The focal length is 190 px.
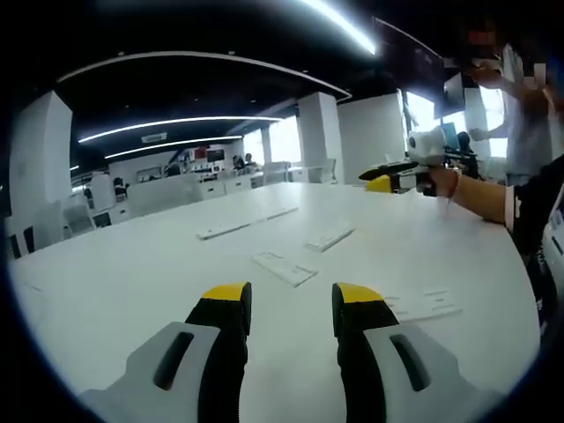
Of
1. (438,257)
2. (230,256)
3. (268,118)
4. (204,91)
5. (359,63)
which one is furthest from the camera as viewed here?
(268,118)

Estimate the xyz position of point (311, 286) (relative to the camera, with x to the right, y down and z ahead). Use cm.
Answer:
(2.8, 10.0, 21.6)

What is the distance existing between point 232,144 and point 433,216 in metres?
6.144

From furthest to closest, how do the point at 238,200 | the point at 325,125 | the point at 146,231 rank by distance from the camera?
the point at 325,125, the point at 238,200, the point at 146,231

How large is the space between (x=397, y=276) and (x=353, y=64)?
3927 millimetres

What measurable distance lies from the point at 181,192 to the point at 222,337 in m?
1.108

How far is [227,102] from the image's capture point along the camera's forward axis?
386.7 centimetres

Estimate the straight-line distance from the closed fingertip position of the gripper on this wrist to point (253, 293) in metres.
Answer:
0.113

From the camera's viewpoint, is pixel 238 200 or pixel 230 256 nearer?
pixel 230 256

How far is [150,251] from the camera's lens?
0.345m

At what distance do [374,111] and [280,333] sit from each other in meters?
4.979

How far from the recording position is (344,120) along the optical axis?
449.9 centimetres

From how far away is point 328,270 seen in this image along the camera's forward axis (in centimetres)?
24.4

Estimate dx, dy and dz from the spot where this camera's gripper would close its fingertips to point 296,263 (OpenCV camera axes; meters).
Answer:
(0.014, 0.036, 0.152)

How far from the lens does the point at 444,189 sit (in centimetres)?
29.2

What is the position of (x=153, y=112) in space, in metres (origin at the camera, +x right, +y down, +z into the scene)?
(-3.093, -2.143, 3.006)

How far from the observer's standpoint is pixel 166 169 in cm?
442.4

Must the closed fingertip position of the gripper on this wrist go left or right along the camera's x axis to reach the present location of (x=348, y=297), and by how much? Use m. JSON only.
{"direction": "right", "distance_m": 0.034}

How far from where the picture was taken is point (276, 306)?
0.187 m

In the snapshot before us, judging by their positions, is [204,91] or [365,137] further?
[365,137]

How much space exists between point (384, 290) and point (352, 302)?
137mm

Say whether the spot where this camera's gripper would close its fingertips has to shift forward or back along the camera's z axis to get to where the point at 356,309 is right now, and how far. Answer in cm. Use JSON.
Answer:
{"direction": "back", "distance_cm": 4.8}

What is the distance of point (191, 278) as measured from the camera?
0.246m

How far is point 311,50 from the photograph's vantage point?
226.5 cm

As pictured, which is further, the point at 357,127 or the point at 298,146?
the point at 298,146

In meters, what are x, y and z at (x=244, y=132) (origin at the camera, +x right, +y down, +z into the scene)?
(-1.497, -2.463, 5.777)

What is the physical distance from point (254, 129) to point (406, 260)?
20.596 ft
